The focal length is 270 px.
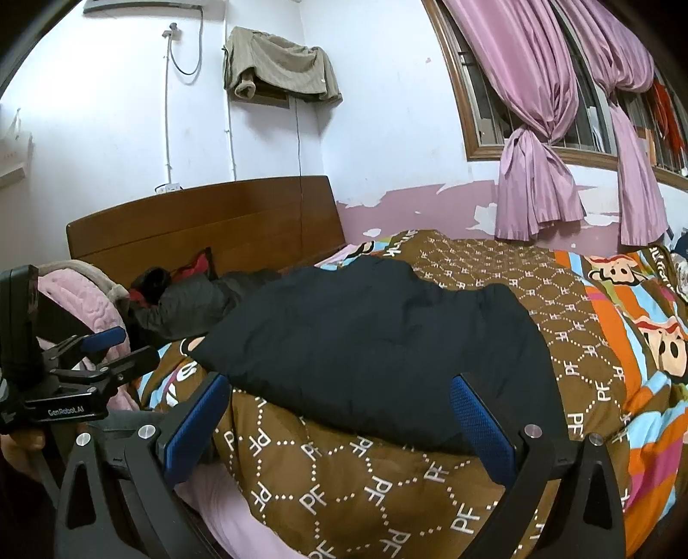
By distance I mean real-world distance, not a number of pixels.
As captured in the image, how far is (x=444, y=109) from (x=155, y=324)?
1.556m

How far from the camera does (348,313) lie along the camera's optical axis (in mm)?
342

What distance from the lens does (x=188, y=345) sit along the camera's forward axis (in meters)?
0.548

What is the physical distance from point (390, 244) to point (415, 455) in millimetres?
1043

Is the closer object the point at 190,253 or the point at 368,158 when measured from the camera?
the point at 190,253

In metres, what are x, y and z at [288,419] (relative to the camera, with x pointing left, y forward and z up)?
(0.070, 0.331, -0.164)

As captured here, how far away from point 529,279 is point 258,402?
2.392 ft

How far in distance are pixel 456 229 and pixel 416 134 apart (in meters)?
0.574

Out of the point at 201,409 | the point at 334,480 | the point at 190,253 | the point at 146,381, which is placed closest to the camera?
the point at 201,409

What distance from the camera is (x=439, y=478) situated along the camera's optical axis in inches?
8.92

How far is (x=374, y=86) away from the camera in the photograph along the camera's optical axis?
118.3 centimetres

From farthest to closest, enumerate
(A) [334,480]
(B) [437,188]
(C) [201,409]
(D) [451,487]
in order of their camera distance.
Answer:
(B) [437,188] > (A) [334,480] > (D) [451,487] > (C) [201,409]

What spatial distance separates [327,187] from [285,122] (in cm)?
49.3

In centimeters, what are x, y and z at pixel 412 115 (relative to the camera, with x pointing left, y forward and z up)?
(-40.4, 115.9, 101.9)

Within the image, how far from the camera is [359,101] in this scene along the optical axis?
127.4cm

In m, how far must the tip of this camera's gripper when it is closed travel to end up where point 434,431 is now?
0.189

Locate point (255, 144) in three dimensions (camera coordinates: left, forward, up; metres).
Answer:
(0.434, 1.150, 0.804)

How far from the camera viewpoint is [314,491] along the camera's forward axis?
241 millimetres

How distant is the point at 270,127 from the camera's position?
1199 millimetres

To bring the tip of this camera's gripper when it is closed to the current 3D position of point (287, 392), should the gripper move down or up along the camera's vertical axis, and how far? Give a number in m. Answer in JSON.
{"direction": "down", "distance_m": 0.078}

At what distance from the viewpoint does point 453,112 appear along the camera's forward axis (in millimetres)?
1034

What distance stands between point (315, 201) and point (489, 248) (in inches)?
38.27

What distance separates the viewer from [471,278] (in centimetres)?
70.4

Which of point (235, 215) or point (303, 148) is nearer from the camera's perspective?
point (235, 215)

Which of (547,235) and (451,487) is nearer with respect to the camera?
(451,487)

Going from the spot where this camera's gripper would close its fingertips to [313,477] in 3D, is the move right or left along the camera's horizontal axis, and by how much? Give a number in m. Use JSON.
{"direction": "left", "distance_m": 0.032}

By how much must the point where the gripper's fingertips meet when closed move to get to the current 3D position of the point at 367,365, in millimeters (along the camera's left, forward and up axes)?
(-30, 162, -37)
